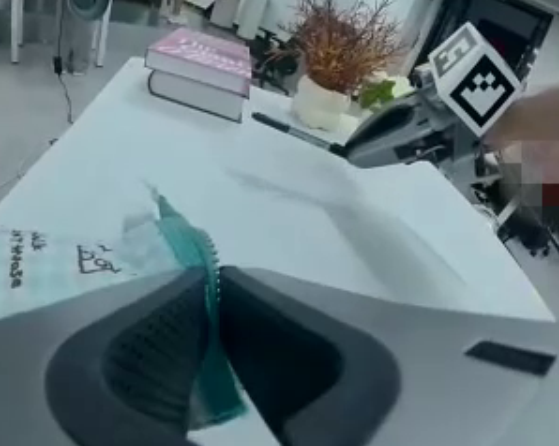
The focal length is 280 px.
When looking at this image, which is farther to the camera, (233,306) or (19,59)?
(19,59)

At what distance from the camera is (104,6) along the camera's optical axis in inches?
47.24

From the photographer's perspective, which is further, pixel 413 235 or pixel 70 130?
pixel 413 235

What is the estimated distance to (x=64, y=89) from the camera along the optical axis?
1.432 metres

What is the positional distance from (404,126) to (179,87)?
31.5 cm

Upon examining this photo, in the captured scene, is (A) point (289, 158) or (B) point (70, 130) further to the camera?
(A) point (289, 158)

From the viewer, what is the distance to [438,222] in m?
0.456

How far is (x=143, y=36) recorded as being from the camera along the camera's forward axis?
235.3cm

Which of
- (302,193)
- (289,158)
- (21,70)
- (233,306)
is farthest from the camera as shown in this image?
(21,70)

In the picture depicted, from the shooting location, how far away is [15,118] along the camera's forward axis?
1069mm

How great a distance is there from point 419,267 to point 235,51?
0.465 m

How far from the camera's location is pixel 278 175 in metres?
0.363

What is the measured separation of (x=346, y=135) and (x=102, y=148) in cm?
46.7

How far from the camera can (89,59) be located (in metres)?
1.598

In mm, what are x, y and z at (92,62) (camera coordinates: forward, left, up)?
(1786, 1577, 1316)

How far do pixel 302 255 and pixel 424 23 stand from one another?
529.7cm

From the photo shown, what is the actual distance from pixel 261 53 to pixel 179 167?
2.824 meters

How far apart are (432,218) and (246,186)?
31.4 cm

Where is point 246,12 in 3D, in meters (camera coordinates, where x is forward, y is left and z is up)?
(3.181, 0.327, 2.882)

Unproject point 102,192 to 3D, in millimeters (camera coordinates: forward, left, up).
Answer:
(222, 156, 20)

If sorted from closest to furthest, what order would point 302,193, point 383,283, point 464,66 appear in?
point 464,66, point 383,283, point 302,193

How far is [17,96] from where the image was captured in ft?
3.805

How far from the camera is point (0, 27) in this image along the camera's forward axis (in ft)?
4.328
